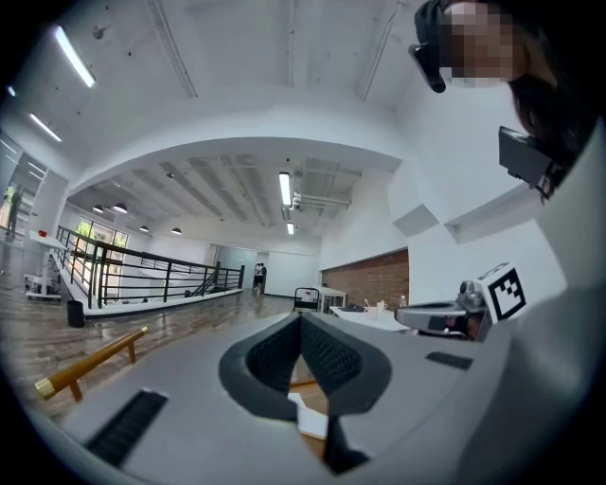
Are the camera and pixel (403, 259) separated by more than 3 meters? Nope
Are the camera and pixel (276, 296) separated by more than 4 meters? Yep
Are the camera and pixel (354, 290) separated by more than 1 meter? Yep
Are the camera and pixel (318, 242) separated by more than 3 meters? Yep
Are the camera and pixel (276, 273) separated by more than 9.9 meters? Nope
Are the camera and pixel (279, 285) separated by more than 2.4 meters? Yep
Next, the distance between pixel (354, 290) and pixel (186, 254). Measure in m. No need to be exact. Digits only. 6.8
